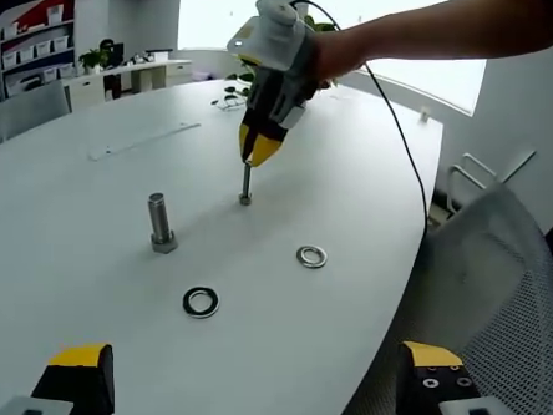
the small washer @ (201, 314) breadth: 3.3 centimeters.
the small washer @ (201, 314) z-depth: 22.8 centimeters.
